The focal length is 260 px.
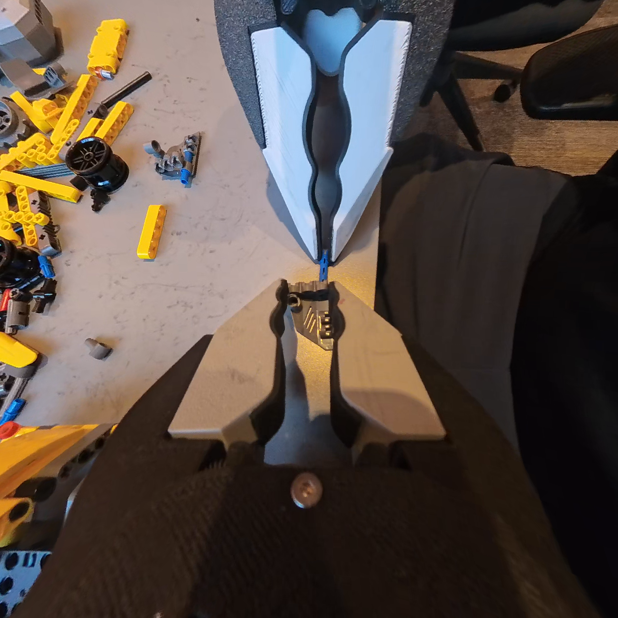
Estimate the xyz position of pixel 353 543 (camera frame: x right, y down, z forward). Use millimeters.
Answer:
(7, 39, 43)

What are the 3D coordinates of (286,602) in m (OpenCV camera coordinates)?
(-0.003, 0.043, 0.038)

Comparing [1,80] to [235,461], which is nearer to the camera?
[235,461]

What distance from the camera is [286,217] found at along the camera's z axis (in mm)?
174

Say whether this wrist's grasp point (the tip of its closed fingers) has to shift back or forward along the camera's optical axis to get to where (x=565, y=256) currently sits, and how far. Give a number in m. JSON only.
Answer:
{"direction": "forward", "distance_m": 0.048}

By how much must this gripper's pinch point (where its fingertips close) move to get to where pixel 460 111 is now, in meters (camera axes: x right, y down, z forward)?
(0.487, -0.621, 0.684)

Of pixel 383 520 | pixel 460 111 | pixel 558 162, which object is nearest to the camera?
pixel 383 520

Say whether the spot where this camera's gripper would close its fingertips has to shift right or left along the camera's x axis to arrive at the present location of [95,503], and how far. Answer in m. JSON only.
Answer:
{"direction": "left", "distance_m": 0.042}

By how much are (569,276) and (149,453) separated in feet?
0.879

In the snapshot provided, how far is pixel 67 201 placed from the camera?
19.4cm

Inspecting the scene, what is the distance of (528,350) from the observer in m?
0.200

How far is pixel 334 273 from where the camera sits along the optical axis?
16.1 centimetres

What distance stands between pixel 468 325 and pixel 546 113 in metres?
0.204

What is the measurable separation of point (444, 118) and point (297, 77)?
3.917ft

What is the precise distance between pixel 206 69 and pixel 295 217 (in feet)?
0.602

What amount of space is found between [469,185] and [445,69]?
0.789 meters

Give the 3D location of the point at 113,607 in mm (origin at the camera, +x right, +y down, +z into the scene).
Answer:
(-28, 43, 37)

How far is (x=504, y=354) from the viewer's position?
8.18 inches

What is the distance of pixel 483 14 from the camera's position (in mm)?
219

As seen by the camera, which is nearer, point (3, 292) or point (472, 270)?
point (3, 292)

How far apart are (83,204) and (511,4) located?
0.366 meters

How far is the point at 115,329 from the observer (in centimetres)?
16.4

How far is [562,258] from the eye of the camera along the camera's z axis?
202mm

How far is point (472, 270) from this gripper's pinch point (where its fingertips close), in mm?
168

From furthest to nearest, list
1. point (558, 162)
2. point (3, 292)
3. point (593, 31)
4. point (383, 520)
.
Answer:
point (558, 162) → point (593, 31) → point (3, 292) → point (383, 520)

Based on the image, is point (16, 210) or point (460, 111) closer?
point (16, 210)

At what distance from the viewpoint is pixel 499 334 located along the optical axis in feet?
0.697
